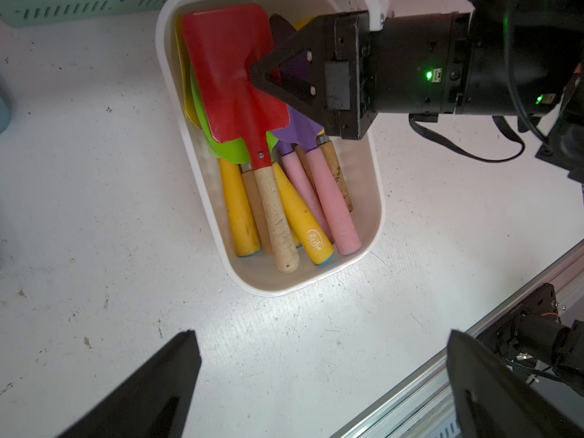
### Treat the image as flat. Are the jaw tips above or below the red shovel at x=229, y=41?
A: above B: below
B

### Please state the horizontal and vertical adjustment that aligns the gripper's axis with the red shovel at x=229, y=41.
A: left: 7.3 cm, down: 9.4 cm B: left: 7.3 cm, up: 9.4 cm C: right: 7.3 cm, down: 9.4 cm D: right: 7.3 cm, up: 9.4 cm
B

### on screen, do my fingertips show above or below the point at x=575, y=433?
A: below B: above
B

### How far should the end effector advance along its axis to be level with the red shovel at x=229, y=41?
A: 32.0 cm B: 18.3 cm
B

